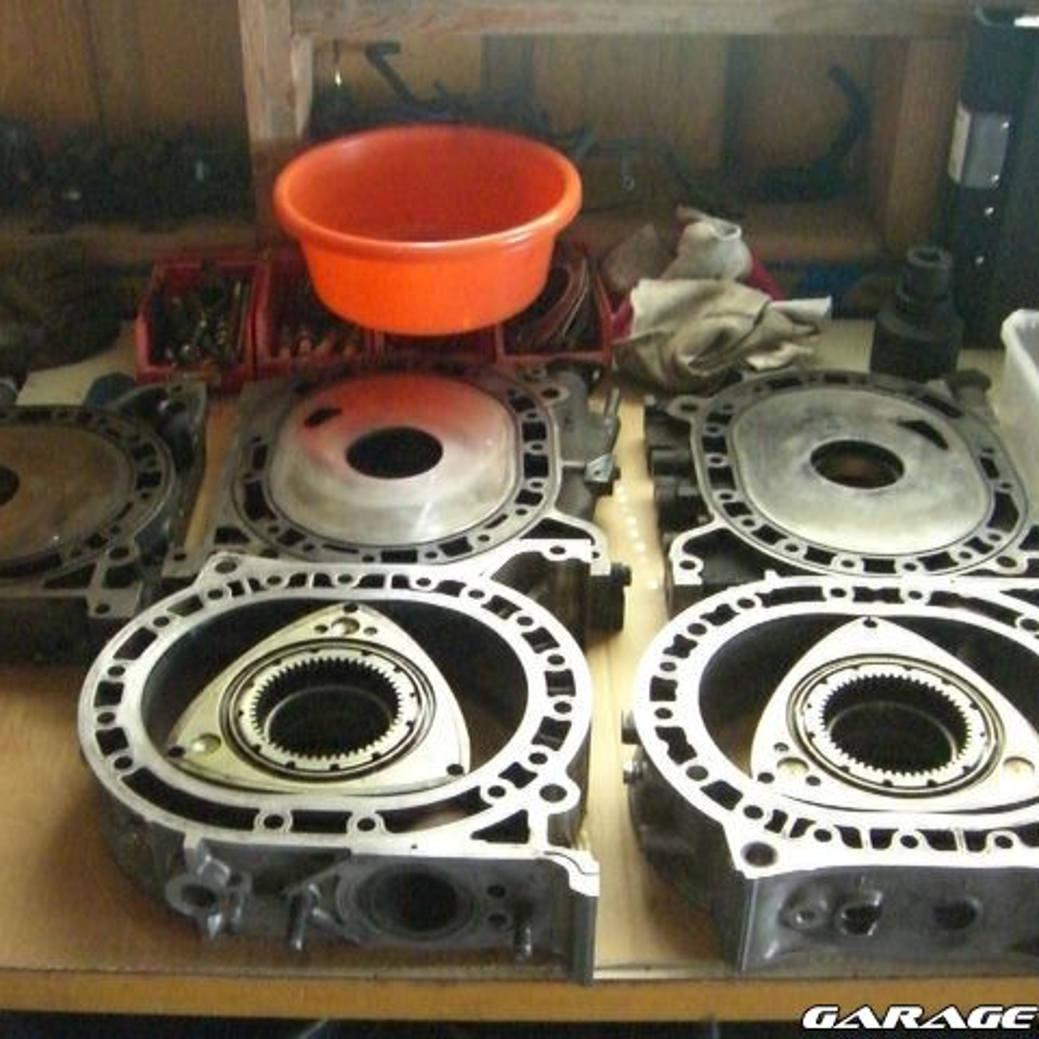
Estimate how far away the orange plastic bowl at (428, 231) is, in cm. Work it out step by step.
Edge pixels: (271, 203), (583, 203)
Physical size ≈ 29.1 cm
Size in the image = 583 - 271 = 312 px
Focal length ≈ 1520 px
Depth = focal length · physical size / size in the image = 1520 · 29.1 / 312 = 141.8 cm
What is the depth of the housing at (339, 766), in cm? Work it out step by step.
Edge pixels: (79, 746), (590, 746)
Physical size ≈ 32.6 cm
Size in the image = 590 - 79 = 511 px
Depth = focal length · physical size / size in the image = 1520 · 32.6 / 511 = 97.0 cm
